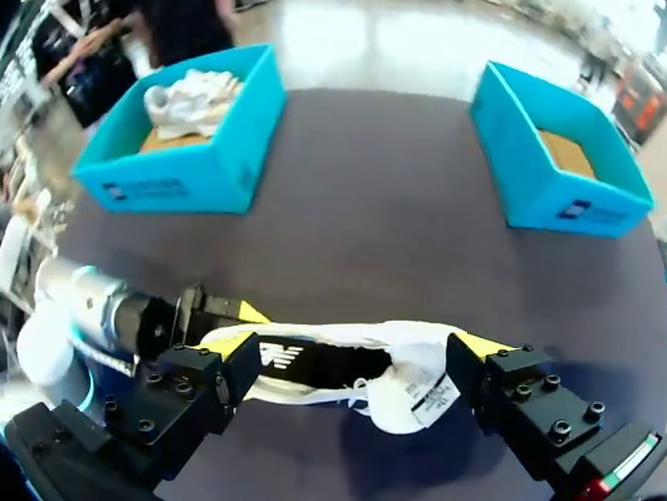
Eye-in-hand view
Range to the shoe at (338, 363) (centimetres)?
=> about 25 centimetres
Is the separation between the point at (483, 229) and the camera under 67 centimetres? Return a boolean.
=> true
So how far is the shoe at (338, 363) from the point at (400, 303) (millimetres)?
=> about 114 millimetres
